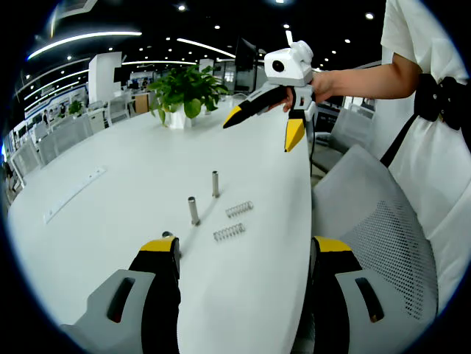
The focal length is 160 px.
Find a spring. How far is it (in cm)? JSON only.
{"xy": [238, 228], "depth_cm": 25.7}
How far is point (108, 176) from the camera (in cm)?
32.9
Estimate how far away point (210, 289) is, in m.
0.164
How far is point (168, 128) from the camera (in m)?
0.676
